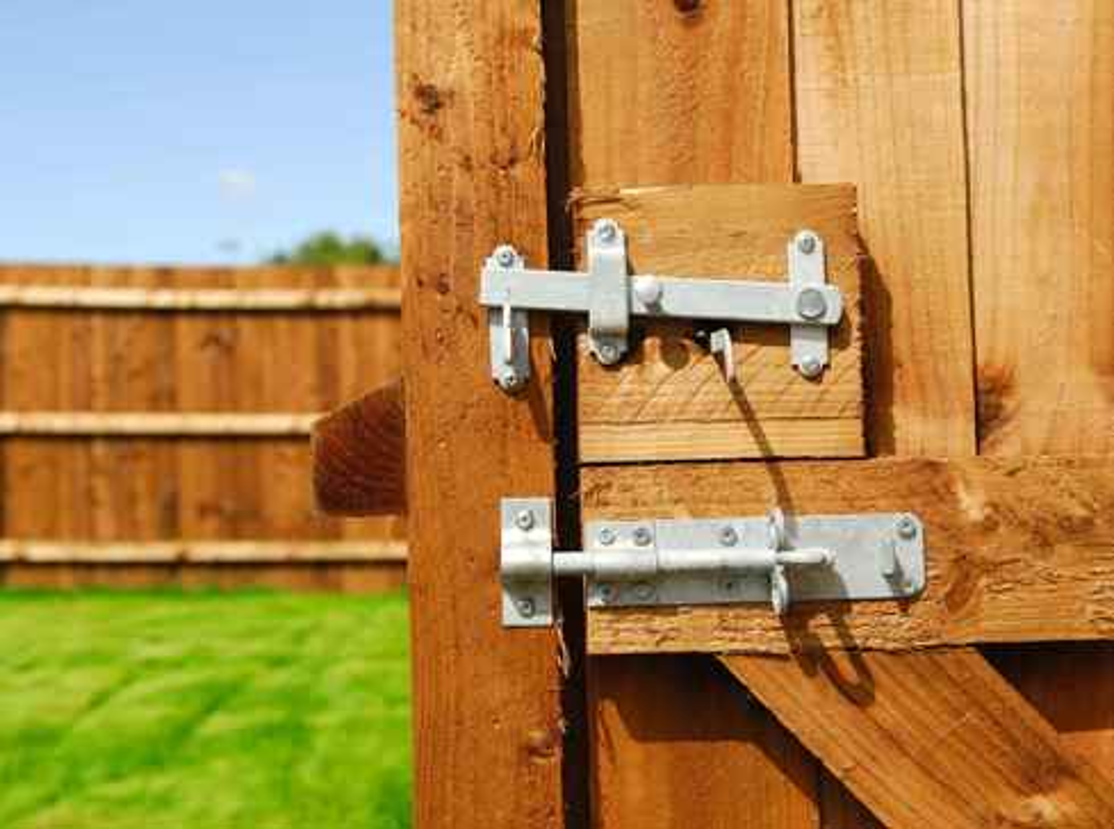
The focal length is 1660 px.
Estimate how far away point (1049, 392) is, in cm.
81.9
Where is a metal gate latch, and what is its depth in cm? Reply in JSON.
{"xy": [709, 559], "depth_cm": 77.7}
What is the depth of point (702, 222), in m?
0.796
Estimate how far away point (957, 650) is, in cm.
79.9
